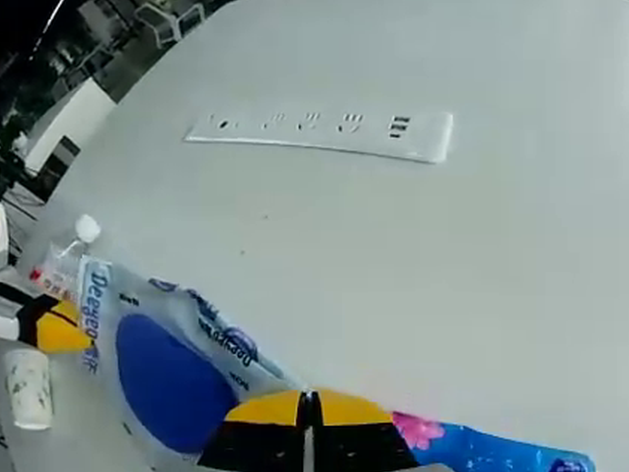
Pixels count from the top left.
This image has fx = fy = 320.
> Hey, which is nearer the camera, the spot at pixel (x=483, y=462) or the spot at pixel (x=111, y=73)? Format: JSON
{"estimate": "spot at pixel (x=483, y=462)"}
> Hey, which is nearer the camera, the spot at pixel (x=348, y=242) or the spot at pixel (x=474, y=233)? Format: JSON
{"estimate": "spot at pixel (x=474, y=233)"}
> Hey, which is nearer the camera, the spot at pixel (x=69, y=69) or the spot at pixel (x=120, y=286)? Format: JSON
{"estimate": "spot at pixel (x=120, y=286)"}
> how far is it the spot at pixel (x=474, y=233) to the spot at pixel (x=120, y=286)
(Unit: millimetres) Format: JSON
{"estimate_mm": 235}
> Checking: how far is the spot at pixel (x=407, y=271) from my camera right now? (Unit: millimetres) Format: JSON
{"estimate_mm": 179}
